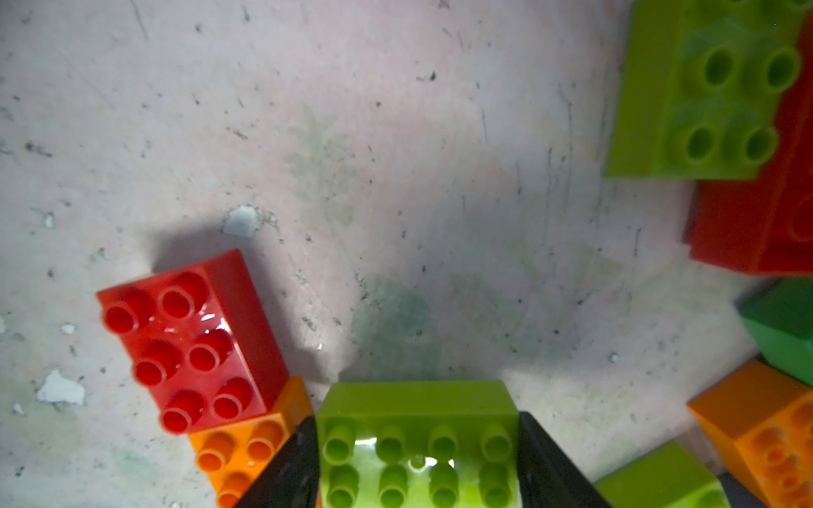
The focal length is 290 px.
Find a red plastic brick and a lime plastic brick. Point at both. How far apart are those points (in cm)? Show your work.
Red plastic brick: pixel (187, 321), depth ≈ 8.2 cm
Lime plastic brick: pixel (416, 443), depth ≈ 8.3 cm
Gap across the image ≈ 7.4 cm
Depth gap = 8.3 − 8.2 = 0.1 cm
Total distance = √(gap across the image² + depth gap²) = √(7.4² + 0.1²) = 7.4 cm
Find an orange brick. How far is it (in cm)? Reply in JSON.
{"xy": [235, 448], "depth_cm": 9.2}
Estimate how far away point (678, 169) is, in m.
0.080
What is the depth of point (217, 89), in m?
0.087
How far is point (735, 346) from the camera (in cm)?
11.7
